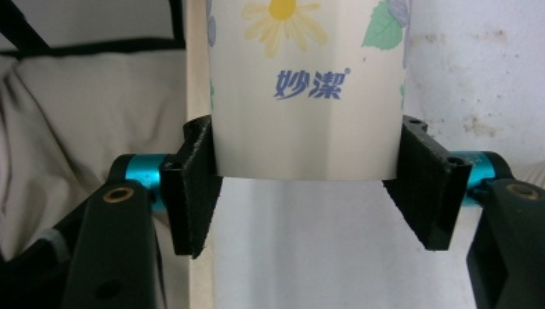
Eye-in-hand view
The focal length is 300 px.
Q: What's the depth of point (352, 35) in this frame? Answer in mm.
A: It's 74 millimeters away.
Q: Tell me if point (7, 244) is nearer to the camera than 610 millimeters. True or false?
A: true
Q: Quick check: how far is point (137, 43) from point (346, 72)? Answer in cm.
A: Best guess: 40.5 centimeters.
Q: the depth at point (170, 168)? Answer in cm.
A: It's roughly 7.5 centimeters from the lens.
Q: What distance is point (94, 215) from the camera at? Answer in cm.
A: It's roughly 6.4 centimeters from the lens.
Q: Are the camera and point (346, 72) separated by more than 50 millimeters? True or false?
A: true
